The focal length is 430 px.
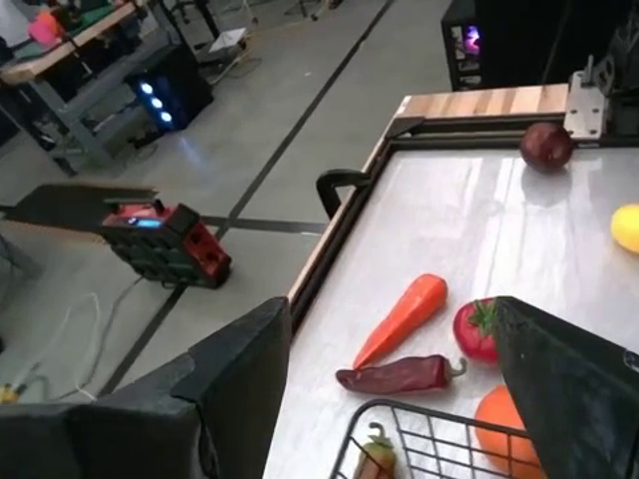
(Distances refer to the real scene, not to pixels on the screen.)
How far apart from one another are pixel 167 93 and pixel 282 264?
1980 mm

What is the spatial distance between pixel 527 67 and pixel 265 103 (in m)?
2.001

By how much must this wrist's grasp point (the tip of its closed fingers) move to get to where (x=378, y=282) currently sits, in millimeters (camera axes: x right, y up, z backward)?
(61, -38, -464)

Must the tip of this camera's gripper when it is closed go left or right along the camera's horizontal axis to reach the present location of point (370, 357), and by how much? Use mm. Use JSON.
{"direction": "right", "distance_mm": 39}

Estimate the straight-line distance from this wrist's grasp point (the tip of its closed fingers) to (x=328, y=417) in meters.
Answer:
0.399

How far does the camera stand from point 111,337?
2.018 metres

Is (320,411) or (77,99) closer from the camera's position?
(320,411)

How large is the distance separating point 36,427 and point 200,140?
3279mm

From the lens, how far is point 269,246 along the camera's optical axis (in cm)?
204.6

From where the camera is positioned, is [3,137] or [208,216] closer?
[208,216]

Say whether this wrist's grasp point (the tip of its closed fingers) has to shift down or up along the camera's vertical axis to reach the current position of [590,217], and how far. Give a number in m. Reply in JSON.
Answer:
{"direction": "up", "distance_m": 0.048}

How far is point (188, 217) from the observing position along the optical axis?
1.798 meters

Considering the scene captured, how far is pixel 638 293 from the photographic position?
16.94 inches

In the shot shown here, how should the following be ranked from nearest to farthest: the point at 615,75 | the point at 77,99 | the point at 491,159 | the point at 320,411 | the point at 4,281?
the point at 320,411 → the point at 615,75 → the point at 491,159 → the point at 4,281 → the point at 77,99

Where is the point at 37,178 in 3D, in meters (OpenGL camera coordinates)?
(-2.297, 0.495, -3.687)

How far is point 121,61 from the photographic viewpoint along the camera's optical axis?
10.555 ft

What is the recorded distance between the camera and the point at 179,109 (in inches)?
129.92

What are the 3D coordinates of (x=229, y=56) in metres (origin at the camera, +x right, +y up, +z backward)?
(-0.797, 1.638, -3.929)

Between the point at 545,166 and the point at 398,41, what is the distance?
2888mm

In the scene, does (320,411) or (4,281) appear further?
(4,281)

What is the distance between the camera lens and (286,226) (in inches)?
82.69

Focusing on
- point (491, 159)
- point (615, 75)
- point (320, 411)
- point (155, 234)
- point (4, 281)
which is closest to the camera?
point (320, 411)

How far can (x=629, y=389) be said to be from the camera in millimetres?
58

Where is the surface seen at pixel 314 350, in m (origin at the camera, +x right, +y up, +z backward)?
(-0.005, -0.137, -0.534)

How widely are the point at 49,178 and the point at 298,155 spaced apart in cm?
229.8

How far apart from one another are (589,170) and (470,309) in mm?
313

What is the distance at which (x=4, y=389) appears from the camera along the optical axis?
6.571 feet
